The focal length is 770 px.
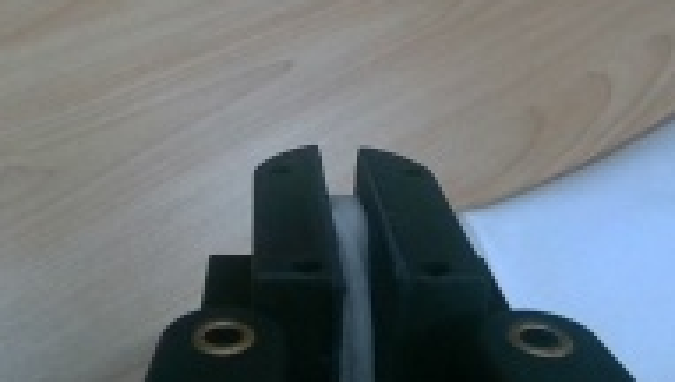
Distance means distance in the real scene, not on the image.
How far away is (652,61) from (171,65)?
201mm

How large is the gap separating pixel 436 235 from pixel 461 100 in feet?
0.664

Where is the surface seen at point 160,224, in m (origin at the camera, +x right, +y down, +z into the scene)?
(-0.052, 0.010, 0.220)

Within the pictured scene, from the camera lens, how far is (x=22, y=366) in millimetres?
188

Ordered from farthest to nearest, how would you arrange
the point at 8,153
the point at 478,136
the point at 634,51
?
the point at 634,51
the point at 478,136
the point at 8,153

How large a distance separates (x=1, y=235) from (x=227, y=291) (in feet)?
0.452

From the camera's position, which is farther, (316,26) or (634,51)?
(634,51)

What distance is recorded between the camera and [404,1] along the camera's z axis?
303mm

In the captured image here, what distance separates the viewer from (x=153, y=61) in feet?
0.815

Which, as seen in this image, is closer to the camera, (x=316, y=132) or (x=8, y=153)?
(x=8, y=153)

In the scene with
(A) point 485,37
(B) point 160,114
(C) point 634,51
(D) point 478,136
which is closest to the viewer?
(B) point 160,114

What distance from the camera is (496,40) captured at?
30.6cm

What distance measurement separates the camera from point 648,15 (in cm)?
34.6

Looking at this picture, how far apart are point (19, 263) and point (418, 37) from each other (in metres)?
0.168

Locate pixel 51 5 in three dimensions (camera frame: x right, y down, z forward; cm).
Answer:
(-9.7, -6.2, 24.7)

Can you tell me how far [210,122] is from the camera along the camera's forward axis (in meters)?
0.244

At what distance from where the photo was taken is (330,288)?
0.080m

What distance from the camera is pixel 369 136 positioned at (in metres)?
0.261

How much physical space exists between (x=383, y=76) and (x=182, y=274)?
109mm

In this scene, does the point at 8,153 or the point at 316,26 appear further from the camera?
the point at 316,26

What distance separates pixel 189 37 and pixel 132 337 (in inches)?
4.28

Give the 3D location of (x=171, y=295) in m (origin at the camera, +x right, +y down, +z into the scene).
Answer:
(-0.046, 0.029, 0.210)

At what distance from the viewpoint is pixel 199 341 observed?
0.071 m
